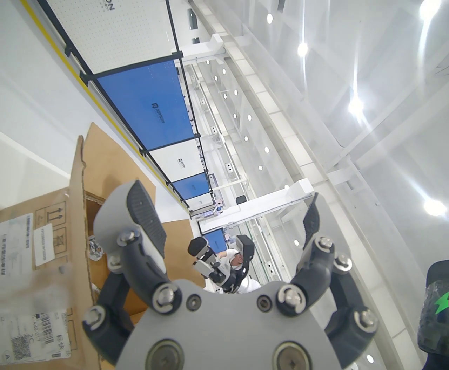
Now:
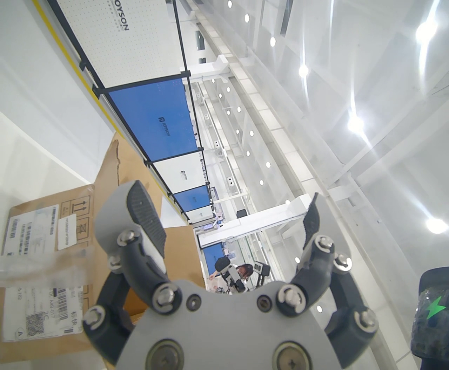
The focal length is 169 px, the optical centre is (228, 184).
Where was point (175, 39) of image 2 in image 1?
[164, 17]
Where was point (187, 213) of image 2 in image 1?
[187, 201]
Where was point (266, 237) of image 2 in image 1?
[266, 221]
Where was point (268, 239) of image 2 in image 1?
[268, 224]
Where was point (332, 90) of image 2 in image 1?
[332, 70]
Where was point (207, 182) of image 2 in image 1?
[206, 169]
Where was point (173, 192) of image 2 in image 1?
[172, 181]
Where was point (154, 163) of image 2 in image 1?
[150, 152]
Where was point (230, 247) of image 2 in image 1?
[231, 233]
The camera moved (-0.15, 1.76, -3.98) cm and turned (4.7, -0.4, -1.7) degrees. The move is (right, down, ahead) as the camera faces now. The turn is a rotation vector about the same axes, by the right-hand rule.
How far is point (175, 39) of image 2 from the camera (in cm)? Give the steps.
Same point in image 1: (164, 17)
Lens distortion: too large to triangulate
Depth by eye ≈ 174.5 cm
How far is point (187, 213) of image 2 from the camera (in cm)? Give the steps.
Same point in image 1: (187, 201)
Lens distortion: small
Corrected for the turn = (187, 201) rotated by (-4.7, 0.4, 1.7) degrees = (187, 214)
Shift in y = 214 - 213 = 1 px, too small to triangulate
Depth by eye ≈ 520.4 cm
